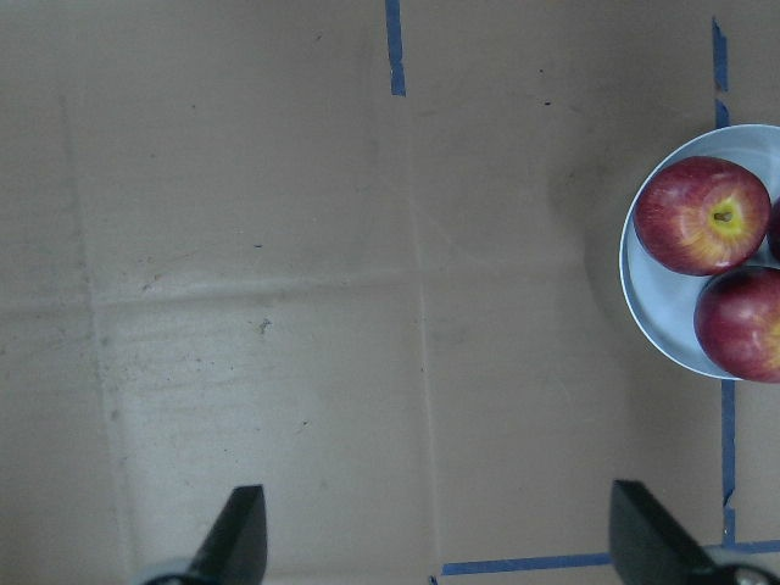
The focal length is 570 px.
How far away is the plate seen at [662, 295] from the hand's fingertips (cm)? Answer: My estimate: 32.2 cm.
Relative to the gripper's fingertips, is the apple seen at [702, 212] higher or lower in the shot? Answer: The apple seen at [702, 212] is higher in the shot.
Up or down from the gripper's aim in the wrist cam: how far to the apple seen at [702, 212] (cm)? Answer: A correction of 8.6 cm up.
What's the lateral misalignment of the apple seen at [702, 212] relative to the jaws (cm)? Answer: I'd say 18.0 cm right.
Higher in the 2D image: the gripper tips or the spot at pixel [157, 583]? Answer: In the 2D image, the gripper tips appear higher than the spot at pixel [157, 583].
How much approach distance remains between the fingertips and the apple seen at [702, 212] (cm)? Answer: Roughly 20.2 cm.
